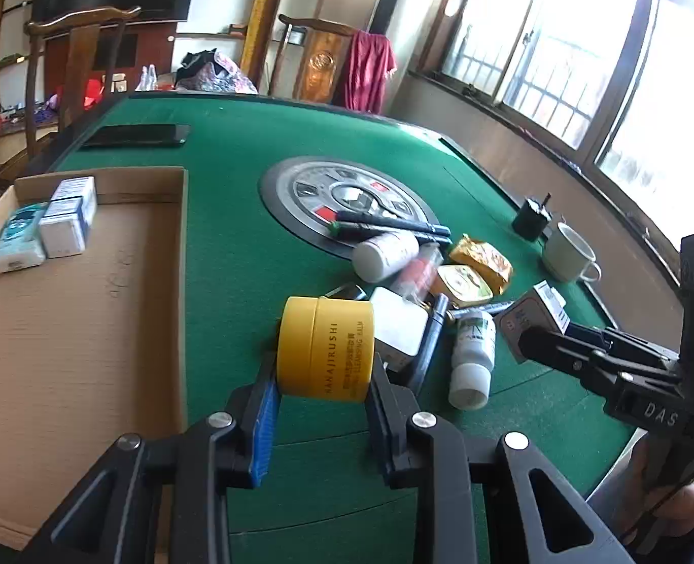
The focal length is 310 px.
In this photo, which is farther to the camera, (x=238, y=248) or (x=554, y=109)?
(x=554, y=109)

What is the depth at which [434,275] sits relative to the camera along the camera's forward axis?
0.271m

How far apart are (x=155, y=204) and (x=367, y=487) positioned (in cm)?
28.6

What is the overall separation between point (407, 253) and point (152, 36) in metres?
2.238

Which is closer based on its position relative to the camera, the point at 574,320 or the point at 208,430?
the point at 208,430

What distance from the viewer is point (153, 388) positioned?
5.58 inches

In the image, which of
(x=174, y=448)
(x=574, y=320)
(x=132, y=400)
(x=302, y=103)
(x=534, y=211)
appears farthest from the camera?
(x=302, y=103)

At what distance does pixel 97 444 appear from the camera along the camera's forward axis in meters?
0.106

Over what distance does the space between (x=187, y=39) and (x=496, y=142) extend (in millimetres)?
1971

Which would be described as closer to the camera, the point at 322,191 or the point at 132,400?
the point at 132,400

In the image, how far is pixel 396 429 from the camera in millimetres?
78

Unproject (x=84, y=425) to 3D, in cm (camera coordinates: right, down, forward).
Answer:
(-13.7, 7.8, 10.9)

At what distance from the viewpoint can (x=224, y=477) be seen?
0.211ft

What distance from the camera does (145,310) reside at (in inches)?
6.79

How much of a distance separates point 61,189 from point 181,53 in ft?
6.812

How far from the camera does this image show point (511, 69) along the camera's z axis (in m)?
1.198

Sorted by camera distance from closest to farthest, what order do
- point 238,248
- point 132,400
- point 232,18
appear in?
point 132,400
point 238,248
point 232,18

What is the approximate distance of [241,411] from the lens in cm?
8.5

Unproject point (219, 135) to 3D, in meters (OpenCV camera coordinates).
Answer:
(-0.183, -0.215, 0.395)

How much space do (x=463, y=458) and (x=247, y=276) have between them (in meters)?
0.201

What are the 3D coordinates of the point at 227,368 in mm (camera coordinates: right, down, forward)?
(-71, 52, 173)

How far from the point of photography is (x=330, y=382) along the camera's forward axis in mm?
102

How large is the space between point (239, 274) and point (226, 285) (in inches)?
0.62
